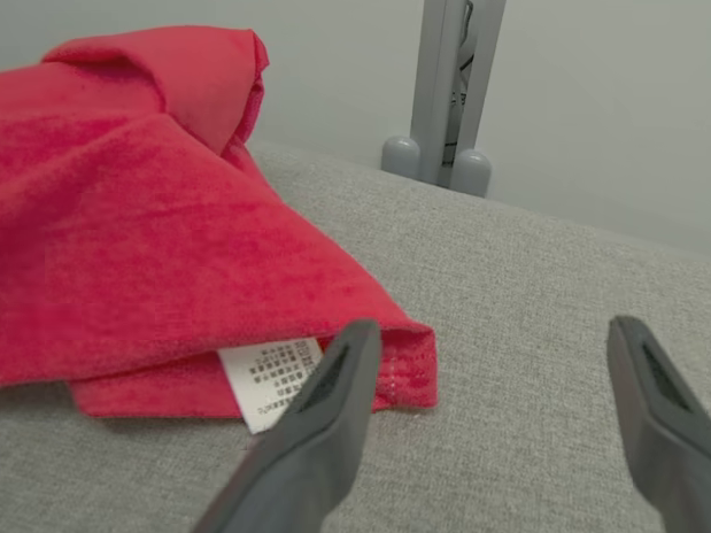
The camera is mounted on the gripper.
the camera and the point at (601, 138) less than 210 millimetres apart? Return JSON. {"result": false}
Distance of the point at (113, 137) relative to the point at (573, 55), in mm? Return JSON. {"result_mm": 426}
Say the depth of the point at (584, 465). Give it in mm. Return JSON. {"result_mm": 163}
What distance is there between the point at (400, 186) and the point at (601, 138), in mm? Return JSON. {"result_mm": 315}
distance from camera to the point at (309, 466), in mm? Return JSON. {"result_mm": 80}
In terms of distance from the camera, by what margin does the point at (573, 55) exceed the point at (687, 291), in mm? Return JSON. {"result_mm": 236}
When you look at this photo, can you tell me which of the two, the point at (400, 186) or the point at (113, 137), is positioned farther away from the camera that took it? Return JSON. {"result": "point at (400, 186)"}
